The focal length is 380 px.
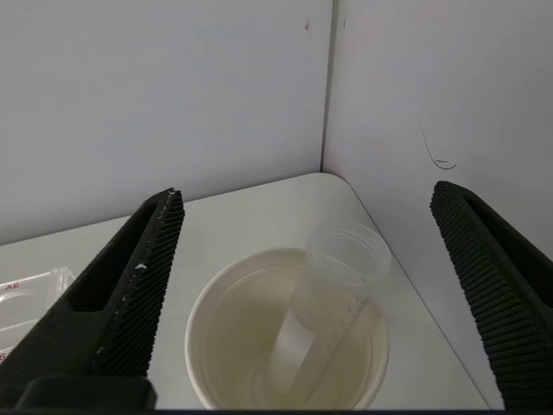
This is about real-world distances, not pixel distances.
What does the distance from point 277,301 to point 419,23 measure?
150 mm

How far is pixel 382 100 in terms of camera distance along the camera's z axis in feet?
0.77

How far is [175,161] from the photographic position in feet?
0.99

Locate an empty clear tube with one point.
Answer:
(344, 276)

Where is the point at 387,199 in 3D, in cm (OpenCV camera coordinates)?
(7.7, -0.6, 26.1)

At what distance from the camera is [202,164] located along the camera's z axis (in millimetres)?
314

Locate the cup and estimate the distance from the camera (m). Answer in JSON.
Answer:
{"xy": [230, 322], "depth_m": 0.157}

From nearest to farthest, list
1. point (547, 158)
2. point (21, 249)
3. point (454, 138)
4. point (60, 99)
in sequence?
point (547, 158) < point (454, 138) < point (60, 99) < point (21, 249)

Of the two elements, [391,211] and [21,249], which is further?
[21,249]

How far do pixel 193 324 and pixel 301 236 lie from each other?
6.10 inches

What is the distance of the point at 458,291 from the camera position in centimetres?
20.7

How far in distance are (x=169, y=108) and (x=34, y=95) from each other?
0.271ft

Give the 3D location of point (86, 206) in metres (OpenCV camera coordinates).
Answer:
(-0.155, -0.001, 0.305)

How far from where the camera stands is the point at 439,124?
18.7 centimetres

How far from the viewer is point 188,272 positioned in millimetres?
271

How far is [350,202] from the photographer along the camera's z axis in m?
0.31

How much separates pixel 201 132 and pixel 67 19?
0.11m

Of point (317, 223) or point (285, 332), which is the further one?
point (317, 223)

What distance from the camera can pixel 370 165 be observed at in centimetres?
27.4
